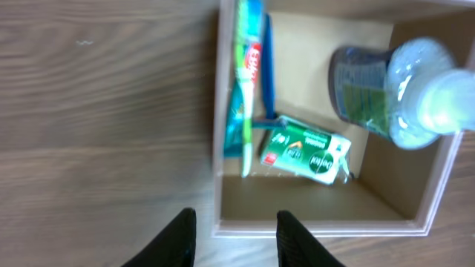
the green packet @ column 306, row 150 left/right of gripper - right
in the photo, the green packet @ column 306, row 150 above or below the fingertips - above
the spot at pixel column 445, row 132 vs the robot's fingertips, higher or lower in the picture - higher
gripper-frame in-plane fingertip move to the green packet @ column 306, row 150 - right 72 mm, down 55 mm
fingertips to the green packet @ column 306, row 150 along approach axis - 150 mm
